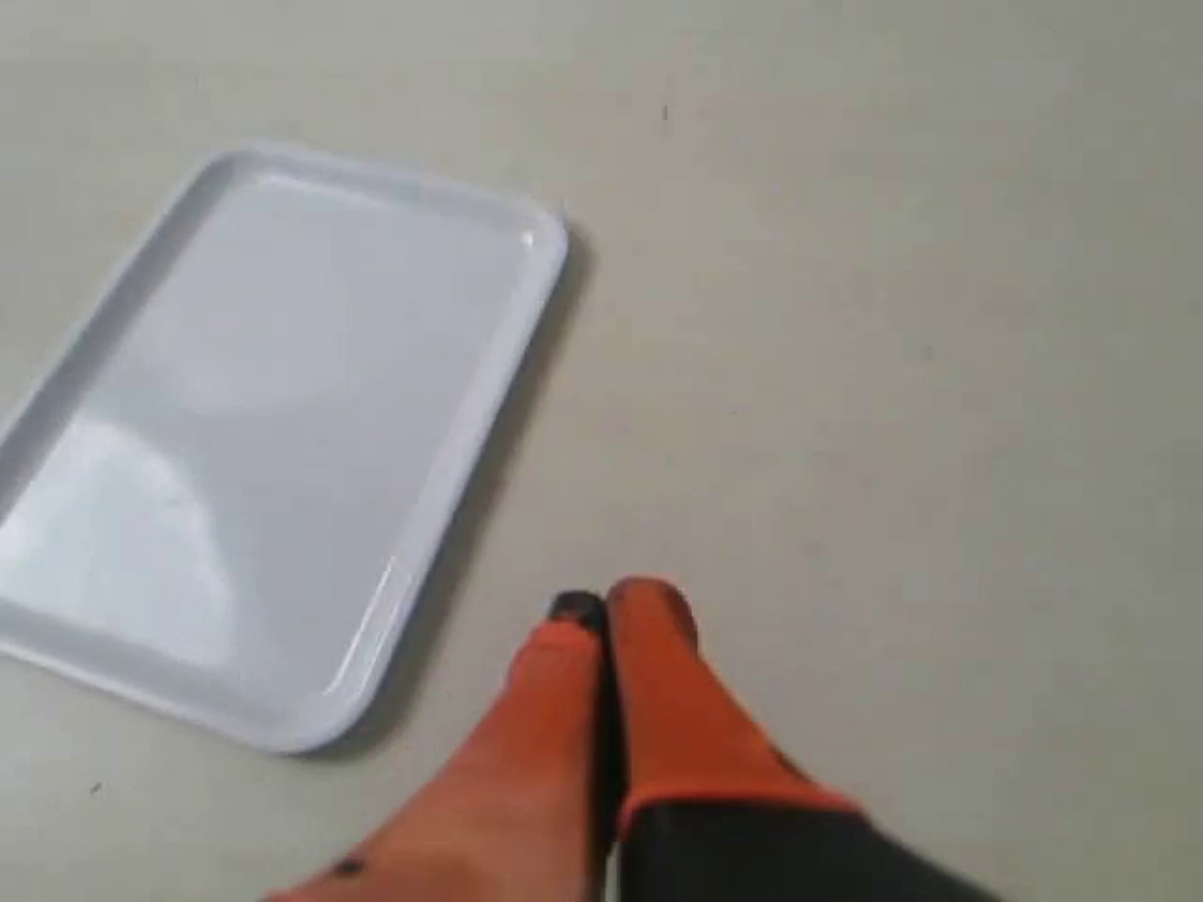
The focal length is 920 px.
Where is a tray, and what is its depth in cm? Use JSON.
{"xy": [235, 465], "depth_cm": 38.8}
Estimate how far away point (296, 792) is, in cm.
32.3
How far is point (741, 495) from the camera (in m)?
0.365
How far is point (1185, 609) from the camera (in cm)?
33.0
